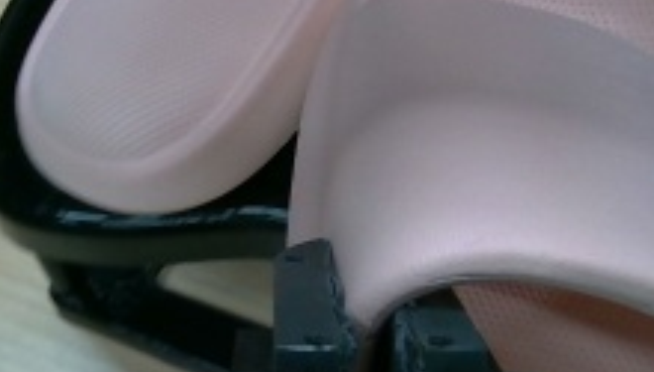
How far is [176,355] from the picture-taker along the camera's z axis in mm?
275

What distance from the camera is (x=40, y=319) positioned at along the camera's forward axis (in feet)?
0.972

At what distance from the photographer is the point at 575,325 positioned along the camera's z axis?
145 mm

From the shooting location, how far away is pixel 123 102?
18.7cm

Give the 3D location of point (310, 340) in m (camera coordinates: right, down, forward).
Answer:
(-0.002, 0.019, 0.077)

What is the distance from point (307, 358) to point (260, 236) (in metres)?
0.111

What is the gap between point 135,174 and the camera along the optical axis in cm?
17.9

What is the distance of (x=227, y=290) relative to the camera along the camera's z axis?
305 millimetres

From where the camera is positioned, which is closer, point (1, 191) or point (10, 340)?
point (1, 191)

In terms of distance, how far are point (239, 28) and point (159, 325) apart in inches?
5.85

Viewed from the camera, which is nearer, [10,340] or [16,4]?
[16,4]

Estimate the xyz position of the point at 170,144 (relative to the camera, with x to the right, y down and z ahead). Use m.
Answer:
(-0.043, -0.011, 0.179)

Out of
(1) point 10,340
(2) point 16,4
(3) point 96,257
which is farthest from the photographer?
(1) point 10,340

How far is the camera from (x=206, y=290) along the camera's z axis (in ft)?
1.002

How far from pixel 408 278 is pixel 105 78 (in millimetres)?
136

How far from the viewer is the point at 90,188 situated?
18.4 cm

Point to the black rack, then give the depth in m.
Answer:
(126, 233), 0.195 m

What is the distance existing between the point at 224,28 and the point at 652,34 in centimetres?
12.3
